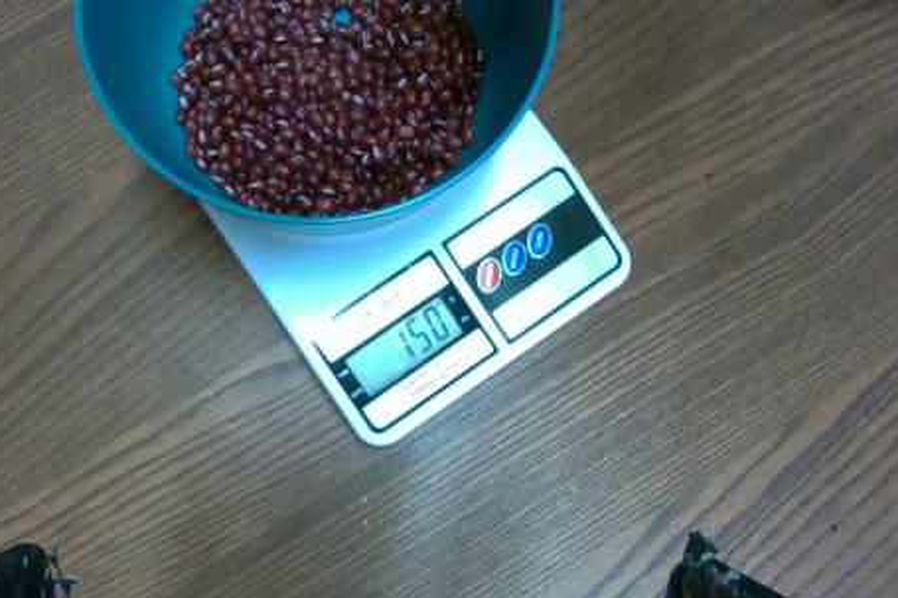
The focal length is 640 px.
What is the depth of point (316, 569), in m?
0.29
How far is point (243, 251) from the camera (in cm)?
29.0
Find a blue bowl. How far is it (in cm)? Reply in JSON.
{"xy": [133, 30], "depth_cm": 24.6}
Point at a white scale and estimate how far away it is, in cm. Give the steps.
Location: (417, 299)
Opposite edges: (289, 331), (560, 150)
Apparent span = √((560 − 289)² + (331 − 150)²) = 326 px
Actual span ≈ 15.1 cm
Distance from the camera = focal length × actual span ÷ apparent span = 640 × 15.1 ÷ 326 = 29.6 cm
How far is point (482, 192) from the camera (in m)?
0.29
